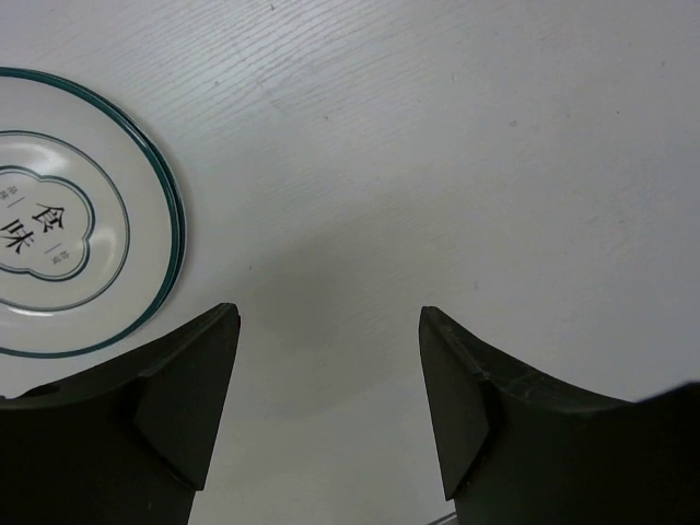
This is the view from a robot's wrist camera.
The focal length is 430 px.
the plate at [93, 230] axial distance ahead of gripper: 4.5 in
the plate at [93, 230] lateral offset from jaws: Left: 6.3 in
